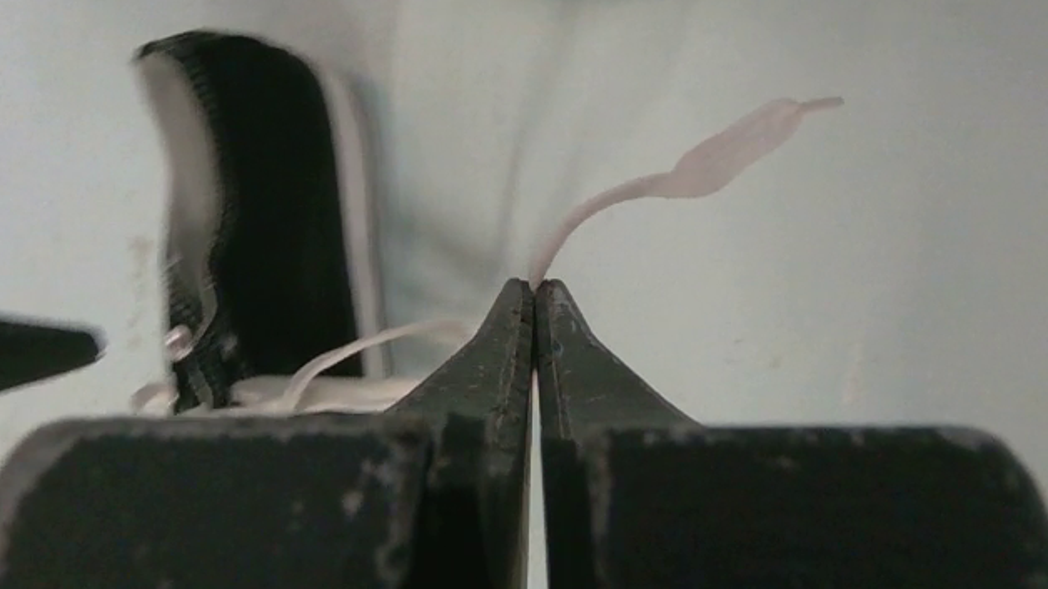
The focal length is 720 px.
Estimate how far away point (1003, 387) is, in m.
0.209
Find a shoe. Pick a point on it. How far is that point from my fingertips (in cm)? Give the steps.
Where the fingertips would meet: pixel (533, 296), depth ≈ 14.9 cm
Shoe: pixel (272, 271), depth ≈ 23.8 cm
Forward = object depth - fingertip depth = 23.8 - 14.9 = 8.9 cm
Right of the fingertips ≈ -8.7 cm
Down from the fingertips ≈ 0.2 cm
Distance = √(forward² + right² + down²) = √(8.9² + (-8.7)² + 0.2²) = 12.4 cm
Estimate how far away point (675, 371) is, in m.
0.238
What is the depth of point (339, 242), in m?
0.248
